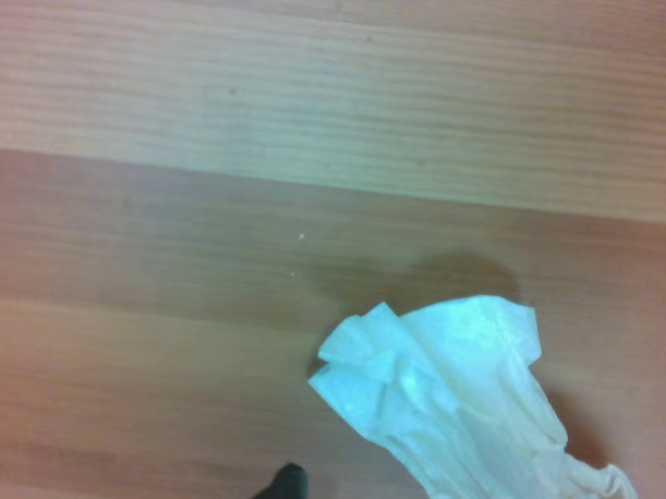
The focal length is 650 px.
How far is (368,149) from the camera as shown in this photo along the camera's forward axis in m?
0.15

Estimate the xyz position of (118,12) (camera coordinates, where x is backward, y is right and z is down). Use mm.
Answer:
(-150, -48, -54)

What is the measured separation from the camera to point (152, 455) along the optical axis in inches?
6.64

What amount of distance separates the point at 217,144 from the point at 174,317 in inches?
1.72

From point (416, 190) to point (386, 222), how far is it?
1.1 cm

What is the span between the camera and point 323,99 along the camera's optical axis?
15.1 centimetres

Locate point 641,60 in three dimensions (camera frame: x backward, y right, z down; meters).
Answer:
(-0.148, 0.070, -0.043)

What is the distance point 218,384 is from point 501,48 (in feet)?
0.34

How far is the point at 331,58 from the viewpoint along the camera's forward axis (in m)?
0.15

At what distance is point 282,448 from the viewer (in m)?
0.17

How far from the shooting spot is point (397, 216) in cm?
15.5

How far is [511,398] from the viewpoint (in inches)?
5.78

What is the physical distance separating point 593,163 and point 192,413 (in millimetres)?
115

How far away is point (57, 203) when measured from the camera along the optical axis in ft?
0.52

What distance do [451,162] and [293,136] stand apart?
0.123 feet

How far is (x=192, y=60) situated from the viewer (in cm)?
15.1

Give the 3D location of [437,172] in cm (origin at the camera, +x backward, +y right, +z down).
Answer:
(-15.4, 2.5, -1.8)
